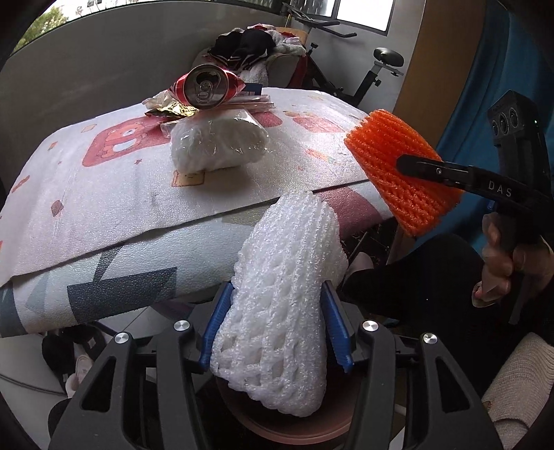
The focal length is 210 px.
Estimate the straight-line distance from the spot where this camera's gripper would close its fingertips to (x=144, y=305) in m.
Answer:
0.11

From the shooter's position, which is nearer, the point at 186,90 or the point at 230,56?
the point at 186,90

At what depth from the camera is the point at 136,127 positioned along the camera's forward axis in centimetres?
31.5

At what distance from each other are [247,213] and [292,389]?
162 millimetres

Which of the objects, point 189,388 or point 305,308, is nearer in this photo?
point 189,388

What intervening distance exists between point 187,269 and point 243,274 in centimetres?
7.8

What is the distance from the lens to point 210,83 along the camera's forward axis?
0.18m

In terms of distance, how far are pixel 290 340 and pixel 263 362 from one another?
0.01 m

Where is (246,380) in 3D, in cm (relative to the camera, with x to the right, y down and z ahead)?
(-1.2, 6.0, 6.9)

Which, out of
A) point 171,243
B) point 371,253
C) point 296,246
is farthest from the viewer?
point 371,253

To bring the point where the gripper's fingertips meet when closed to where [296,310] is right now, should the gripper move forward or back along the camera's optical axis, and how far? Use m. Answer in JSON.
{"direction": "back", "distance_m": 0.040}

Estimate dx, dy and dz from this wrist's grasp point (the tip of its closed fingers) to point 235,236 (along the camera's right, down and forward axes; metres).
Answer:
(-0.035, -0.029, 0.057)

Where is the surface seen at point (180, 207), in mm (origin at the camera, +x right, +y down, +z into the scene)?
(-95, -23, 196)

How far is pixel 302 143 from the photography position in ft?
1.04

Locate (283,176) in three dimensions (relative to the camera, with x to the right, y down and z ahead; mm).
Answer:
(9, -64, 249)

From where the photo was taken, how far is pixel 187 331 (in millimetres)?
71

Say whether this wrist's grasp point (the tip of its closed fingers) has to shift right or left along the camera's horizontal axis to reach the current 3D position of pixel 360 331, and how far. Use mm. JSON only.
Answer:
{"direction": "right", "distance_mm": 34}

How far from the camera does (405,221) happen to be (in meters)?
0.16

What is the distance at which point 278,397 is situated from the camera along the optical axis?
0.07 metres

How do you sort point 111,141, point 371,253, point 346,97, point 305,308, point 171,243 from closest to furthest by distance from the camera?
point 305,308, point 171,243, point 111,141, point 371,253, point 346,97

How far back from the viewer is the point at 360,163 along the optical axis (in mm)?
176

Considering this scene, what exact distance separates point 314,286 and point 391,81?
1563 mm

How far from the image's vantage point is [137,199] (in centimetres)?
19.4

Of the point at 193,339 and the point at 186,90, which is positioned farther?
the point at 186,90

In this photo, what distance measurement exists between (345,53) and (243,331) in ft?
5.99

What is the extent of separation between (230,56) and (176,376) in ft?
4.32

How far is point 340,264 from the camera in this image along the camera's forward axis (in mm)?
139
